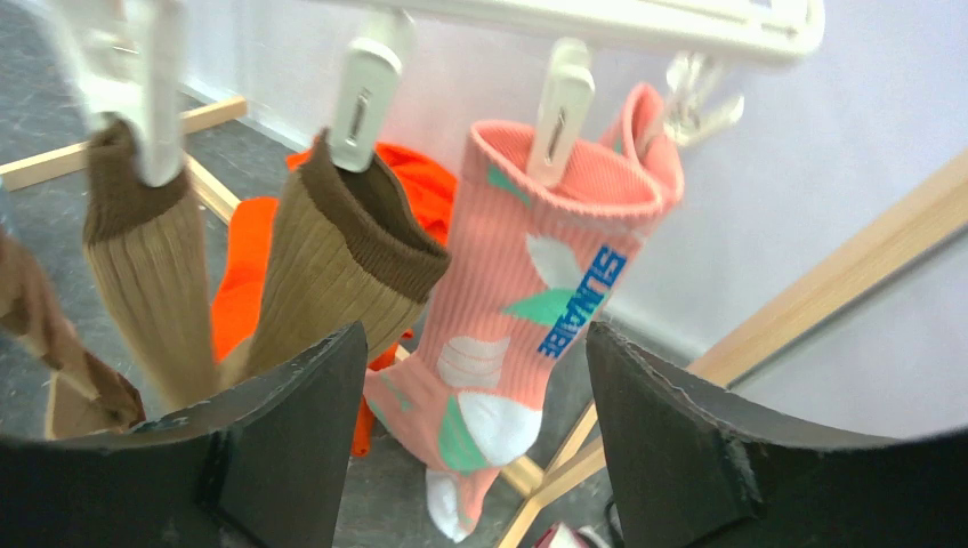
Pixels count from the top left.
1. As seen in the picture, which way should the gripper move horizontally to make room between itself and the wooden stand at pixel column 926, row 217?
left
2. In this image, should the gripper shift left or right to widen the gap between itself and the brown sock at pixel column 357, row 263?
right
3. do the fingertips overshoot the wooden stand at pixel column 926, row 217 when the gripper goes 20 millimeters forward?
no
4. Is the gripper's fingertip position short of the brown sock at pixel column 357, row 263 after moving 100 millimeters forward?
no
